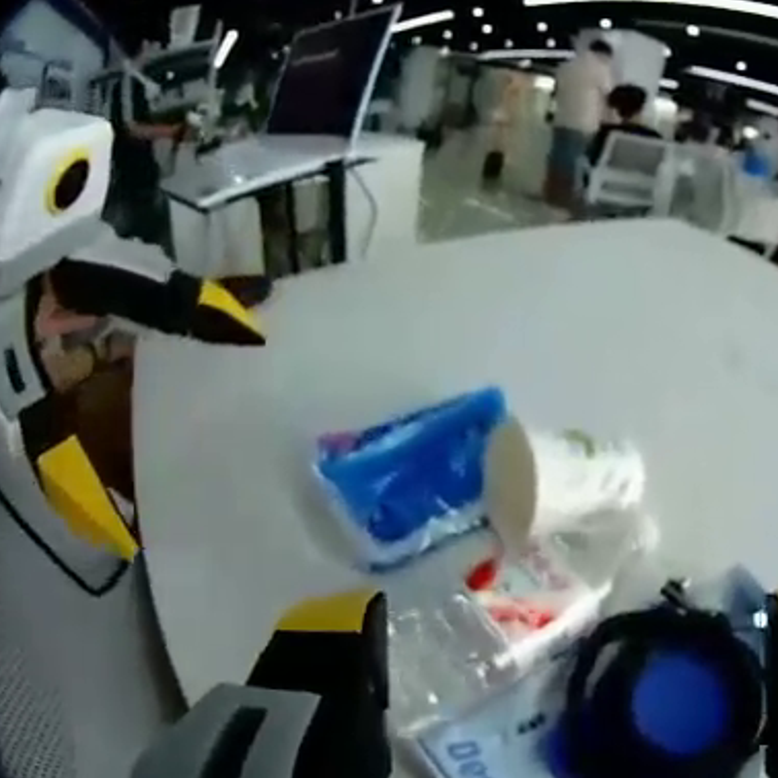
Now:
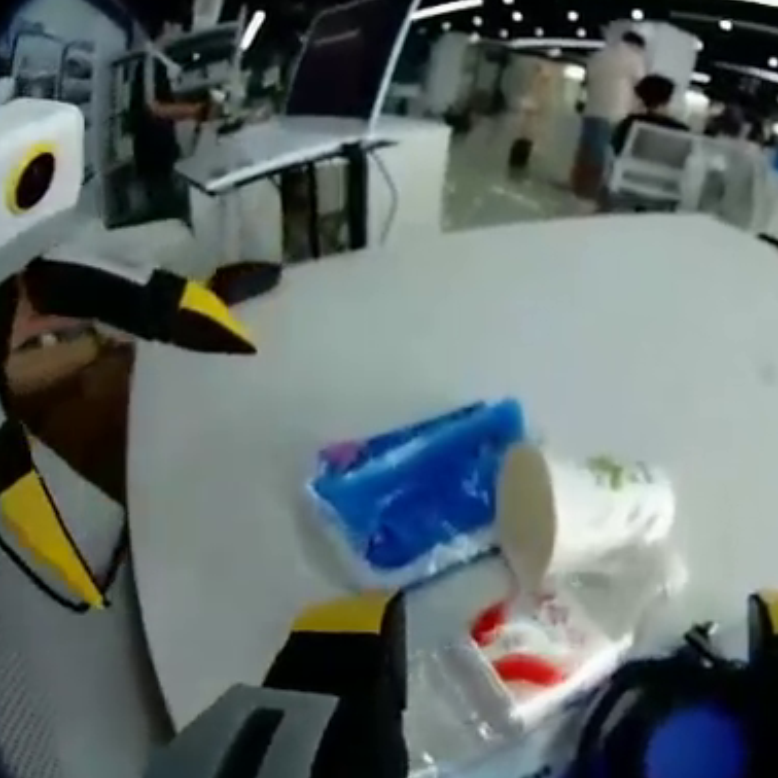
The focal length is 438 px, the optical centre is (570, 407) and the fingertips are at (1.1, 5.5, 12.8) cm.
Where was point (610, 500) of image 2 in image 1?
[585, 467]
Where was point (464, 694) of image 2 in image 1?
[461, 641]
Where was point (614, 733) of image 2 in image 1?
[599, 685]
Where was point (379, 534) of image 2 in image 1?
[378, 512]
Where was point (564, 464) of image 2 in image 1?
[542, 434]
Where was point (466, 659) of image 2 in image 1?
[461, 609]
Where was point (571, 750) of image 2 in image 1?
[561, 700]
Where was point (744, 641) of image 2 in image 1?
[719, 597]
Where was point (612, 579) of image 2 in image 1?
[590, 538]
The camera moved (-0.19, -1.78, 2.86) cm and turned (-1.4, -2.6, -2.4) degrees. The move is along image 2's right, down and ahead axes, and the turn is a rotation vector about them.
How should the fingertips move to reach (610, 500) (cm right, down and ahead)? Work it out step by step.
Match in image 1: (585, 467)
Lens distortion: small
Corrected for the turn = (585, 467) rotated by (1.4, 2.6, 2.4) degrees = (603, 457)
Shift in y = 457 - 500 = -43 px
Pixels from centre = 457 - 407 = 50 px
Depth = (focal length * move down - pixels from centre * move ahead) / shift = (438 * (-1.78) - 50 * 2.86) / (-43) = (-779.64 - 143) / (-43) = -922.64 / (-43) = 21.5 cm
Right of the camera = (x - centre x) * depth / focal length = (610 - 570) * 21.5 / 438 = 2.0 cm
Down from the camera = (y - centre y) * depth / focal length = (500 - 407) * 21.5 / 438 = 4.6 cm
Offset = (right, down, depth) - fingertips = (2.0, 4.6, 21.5) - (1.1, 5.5, 12.8) = (0.9, -0.9, 8.7) cm
If I closed now, would that point be between the fingertips? no
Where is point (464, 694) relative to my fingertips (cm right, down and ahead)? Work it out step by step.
Match in image 1: (461, 641)
Lens distortion: too large to triangulate
Estimated depth ≈ 13.5 cm
Right of the camera ≈ -4.0 cm
Down from the camera ≈ 10.8 cm
Offset = (right, down, depth) - fingertips = (-4.0, 10.8, 13.5) - (1.1, 5.5, 12.8) = (-5.1, 5.3, 0.7) cm
If I closed now, would that point be between the fingertips? no
